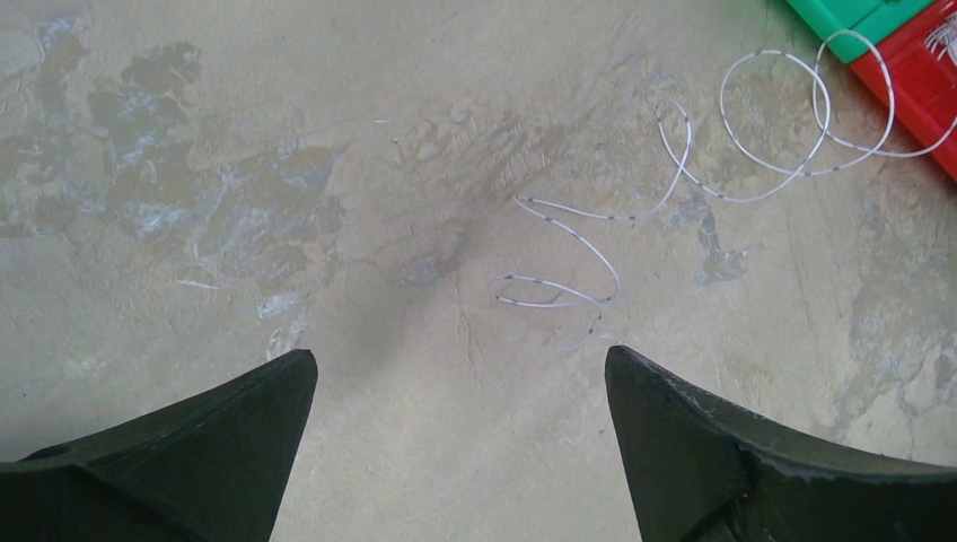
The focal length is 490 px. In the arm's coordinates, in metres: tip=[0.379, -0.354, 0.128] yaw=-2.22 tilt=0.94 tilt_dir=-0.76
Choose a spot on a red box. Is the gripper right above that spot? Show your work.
Red box: at (922, 72)
Spot straight below the gripper: (439, 344)
Gap right in the picture ≈ 0.260 m
Gap up in the picture ≈ 0.148 m
Picture right, in the arm's axes = (cos(yaw), sin(yaw)) = (cos(-2.22), sin(-2.22)) = (-0.605, -0.797)
Picture up, in the arm's axes = (-sin(yaw), cos(yaw)) = (0.797, -0.605)
Move = gap right * picture right + gap up * picture up = 0.260 * (-0.605, -0.797) + 0.148 * (0.797, -0.605) = (-0.039, -0.297) m
Goal = tip + move = (0.379, -0.354) + (-0.039, -0.297) = (0.340, -0.651) m
Distance to move = sqrt((-0.039)^2 + (-0.297)^2) = 0.300 m
Lined up (within 0.02 m)? 0.300 >= 0.02, so no
